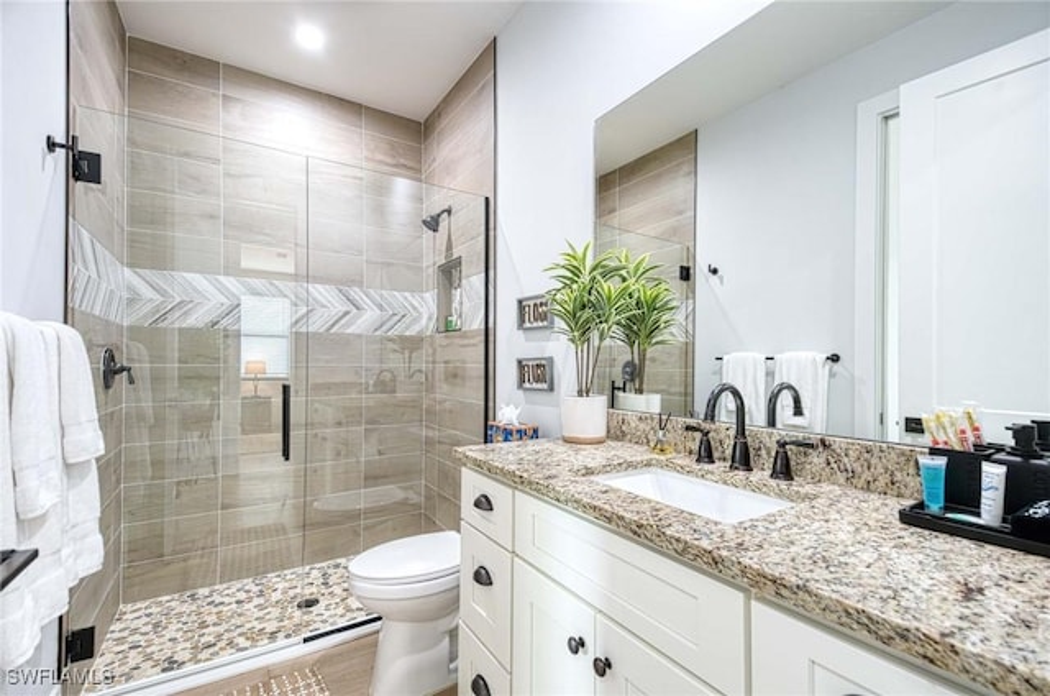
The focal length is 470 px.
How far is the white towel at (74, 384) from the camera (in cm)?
121.1
